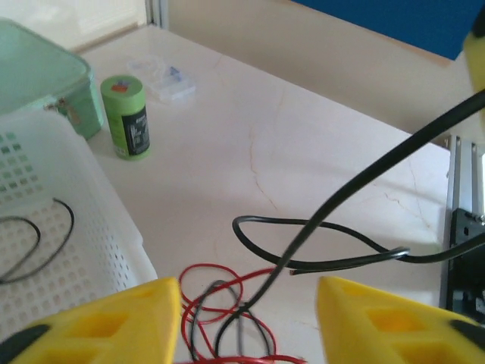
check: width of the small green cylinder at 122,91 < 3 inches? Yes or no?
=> yes
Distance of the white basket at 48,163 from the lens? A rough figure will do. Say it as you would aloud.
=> thirteen inches
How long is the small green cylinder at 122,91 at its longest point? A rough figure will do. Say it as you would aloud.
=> four inches
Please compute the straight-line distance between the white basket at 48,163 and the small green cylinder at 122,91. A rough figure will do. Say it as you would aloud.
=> five inches
